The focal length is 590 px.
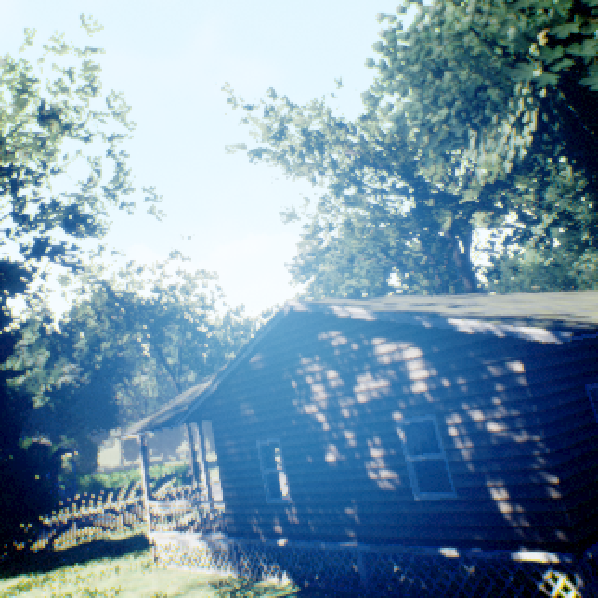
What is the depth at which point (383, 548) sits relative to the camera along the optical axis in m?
13.5

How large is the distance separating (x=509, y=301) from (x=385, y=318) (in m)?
5.98

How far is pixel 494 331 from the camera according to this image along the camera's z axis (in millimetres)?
10912

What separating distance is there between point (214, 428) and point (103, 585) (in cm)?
658

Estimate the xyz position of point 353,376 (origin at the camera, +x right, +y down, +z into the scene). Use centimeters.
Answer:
(120, 171, 1411)

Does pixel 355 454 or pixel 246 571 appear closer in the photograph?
pixel 355 454

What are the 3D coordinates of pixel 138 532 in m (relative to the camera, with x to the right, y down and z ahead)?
(-8.06, 11.37, 30.17)

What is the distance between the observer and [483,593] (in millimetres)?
12930

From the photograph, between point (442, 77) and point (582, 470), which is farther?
point (442, 77)

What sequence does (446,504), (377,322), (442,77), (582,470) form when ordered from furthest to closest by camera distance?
1. (442,77)
2. (377,322)
3. (446,504)
4. (582,470)

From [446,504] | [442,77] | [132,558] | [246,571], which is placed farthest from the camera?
[132,558]

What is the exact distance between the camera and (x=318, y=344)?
14.9 meters

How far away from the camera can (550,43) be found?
50.0ft

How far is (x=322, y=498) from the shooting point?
15.0 m

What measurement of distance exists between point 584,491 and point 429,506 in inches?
114

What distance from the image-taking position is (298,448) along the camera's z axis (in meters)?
15.6

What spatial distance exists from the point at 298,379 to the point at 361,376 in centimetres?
216

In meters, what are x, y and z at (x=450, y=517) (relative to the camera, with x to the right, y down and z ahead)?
(2.89, 4.18, 12.39)

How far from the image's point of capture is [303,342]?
15315 millimetres

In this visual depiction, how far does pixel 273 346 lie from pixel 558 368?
7.01 m

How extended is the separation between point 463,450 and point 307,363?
4502mm

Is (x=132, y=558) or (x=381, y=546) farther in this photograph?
(x=132, y=558)

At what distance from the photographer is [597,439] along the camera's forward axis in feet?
39.8
